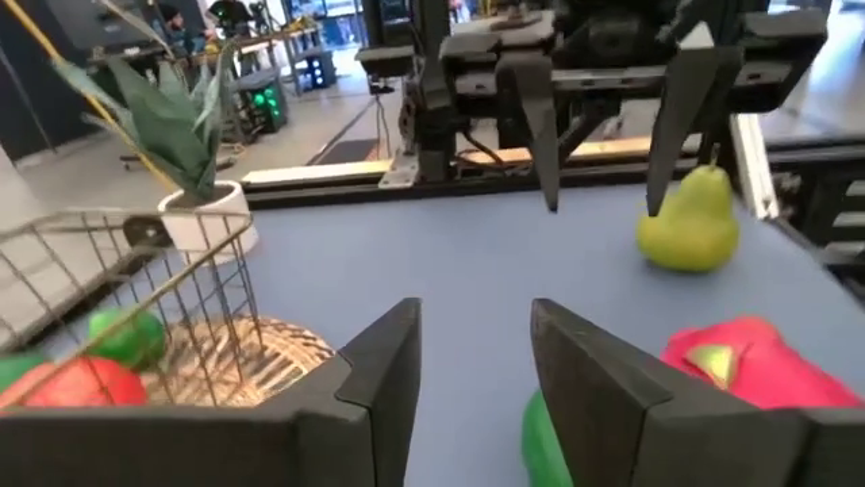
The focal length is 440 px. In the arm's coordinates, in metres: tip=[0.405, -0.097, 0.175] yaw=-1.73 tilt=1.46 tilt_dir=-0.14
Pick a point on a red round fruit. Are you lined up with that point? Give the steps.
Red round fruit: at (91, 383)
Spot straight below the gripper: below the picture
Offset right in the picture: about -0.235 m
Offset up in the picture: about 0.110 m
Picture right, in the arm's axes = (cos(yaw), sin(yaw)) = (cos(-1.73), sin(-1.73)) = (-0.159, -0.987)
Picture up, in the arm's axes = (-sin(yaw), cos(yaw)) = (0.987, -0.159)
Move = offset right * picture right + offset up * picture up = -0.235 * (-0.159, -0.987) + 0.110 * (0.987, -0.159) = (0.146, 0.214) m
Goal = tip + move = (0.405, -0.097) + (0.146, 0.214) = (0.551, 0.117) m
Distance to move = sqrt(0.146^2 + 0.214^2) = 0.259 m
Lined up (within 0.02 m)? 0.259 >= 0.02, so no
